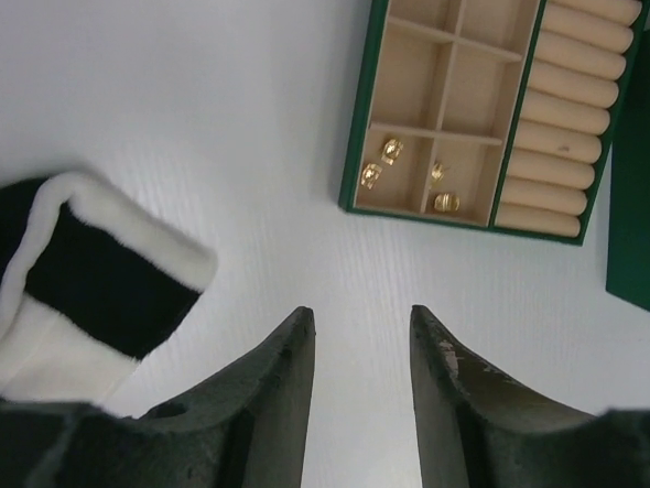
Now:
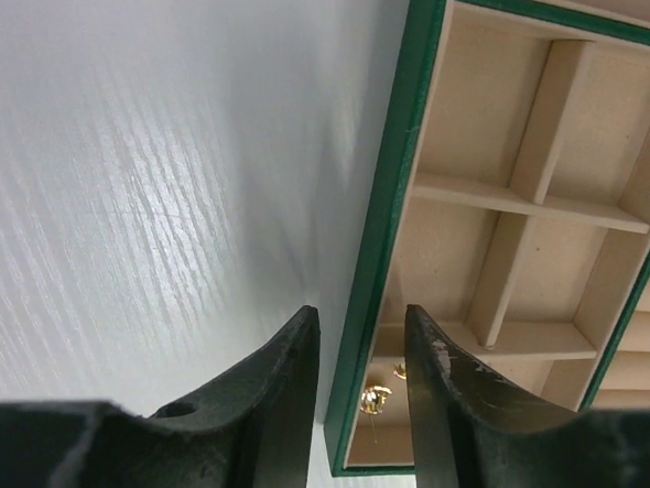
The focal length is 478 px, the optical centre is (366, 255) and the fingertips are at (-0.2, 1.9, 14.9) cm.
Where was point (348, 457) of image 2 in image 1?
[356, 201]
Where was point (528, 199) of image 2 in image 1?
[451, 31]
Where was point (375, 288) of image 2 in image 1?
[366, 99]
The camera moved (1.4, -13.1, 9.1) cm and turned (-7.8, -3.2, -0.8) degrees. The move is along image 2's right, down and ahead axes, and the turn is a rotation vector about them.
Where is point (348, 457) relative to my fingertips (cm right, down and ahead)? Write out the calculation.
Match in image 1: (356, 201)
Lens distortion: small
Without the rotation = (356, 201) rotated by (7.8, 3.2, 0.8) degrees = (384, 134)
Shift in y = 134 - 457 = -323 px
Pixels from centre = 134 - 255 = -121 px
Depth = (focal length * move down - pixels from centre * move ahead) / shift = (478 * (-13.1) - (-121) * 9.1) / (-323) = (-6261.8 - (-1101.1)) / (-323) = -5160.7 / (-323) = 16.0 cm
Right of the camera = (x - centre x) * depth / focal length = (348 - 366) * 16.0 / 478 = -0.6 cm
Down from the camera = (y - centre y) * depth / focal length = (457 - 255) * 16.0 / 478 = 6.8 cm
Offset = (right, down, depth) - fingertips = (-0.6, 6.8, 16.0) - (-0.2, 1.9, 14.9) = (-0.4, 4.9, 1.1) cm
Is that point where the fingertips would close? no
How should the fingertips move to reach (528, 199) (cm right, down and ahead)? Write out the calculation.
Match in image 1: (451, 31)
Lens distortion: small
Without the rotation = (451, 31) rotated by (7.8, 3.2, 0.8) degrees = (491, -56)
Shift in y = -56 - 199 = -255 px
Pixels from centre = -56 - 255 = -311 px
Depth = (focal length * move down - pixels from centre * move ahead) / shift = (478 * (-13.1) - (-311) * 9.1) / (-255) = (-6261.8 - (-2830.1)) / (-255) = -3431.7 / (-255) = 13.5 cm
Right of the camera = (x - centre x) * depth / focal length = (528 - 366) * 13.5 / 478 = 4.6 cm
Down from the camera = (y - centre y) * depth / focal length = (199 - 255) * 13.5 / 478 = -1.6 cm
Offset = (right, down, depth) - fingertips = (4.6, -1.6, 13.5) - (-0.2, 1.9, 14.9) = (4.8, -3.5, -1.4) cm
Is that point where the fingertips would close? no
